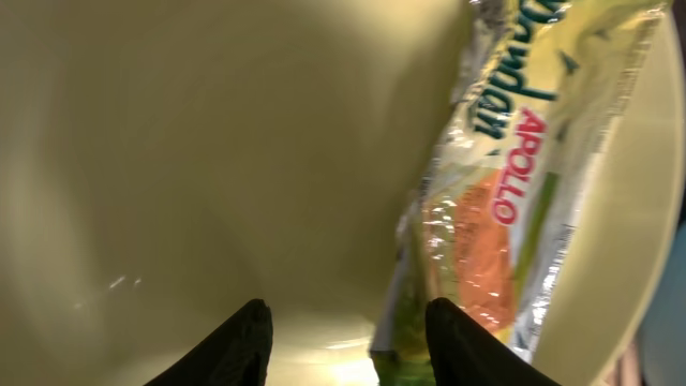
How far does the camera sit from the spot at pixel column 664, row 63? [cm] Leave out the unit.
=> 9.4
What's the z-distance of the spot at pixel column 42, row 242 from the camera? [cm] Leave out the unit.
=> 8.5
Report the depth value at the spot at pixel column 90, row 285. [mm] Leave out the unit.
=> 91
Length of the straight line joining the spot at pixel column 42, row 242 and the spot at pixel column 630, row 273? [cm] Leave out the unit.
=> 16.1
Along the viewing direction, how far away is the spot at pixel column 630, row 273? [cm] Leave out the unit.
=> 10.3
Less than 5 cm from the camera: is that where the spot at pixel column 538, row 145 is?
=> No
